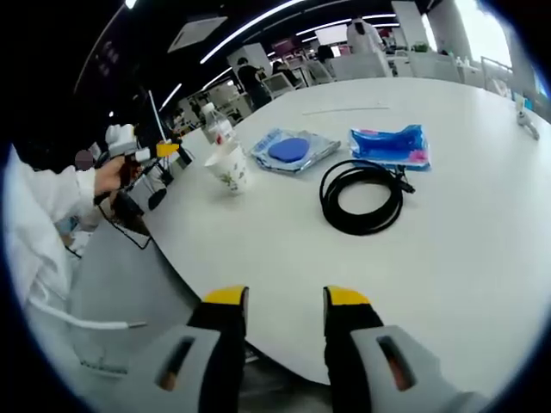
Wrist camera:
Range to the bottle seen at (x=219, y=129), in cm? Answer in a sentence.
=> The camera sees the bottle seen at (x=219, y=129) at a depth of 40.2 centimeters.
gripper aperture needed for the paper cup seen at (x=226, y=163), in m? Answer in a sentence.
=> A grasp on the paper cup seen at (x=226, y=163) requires a jaw opening of about 0.064 meters.
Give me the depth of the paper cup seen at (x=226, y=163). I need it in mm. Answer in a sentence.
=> The paper cup seen at (x=226, y=163) appears at a camera distance of 289 millimeters.
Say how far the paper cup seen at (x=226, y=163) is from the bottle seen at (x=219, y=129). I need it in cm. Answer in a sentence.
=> The real-world distance between the paper cup seen at (x=226, y=163) and the bottle seen at (x=219, y=129) is approximately 18.0 centimeters.
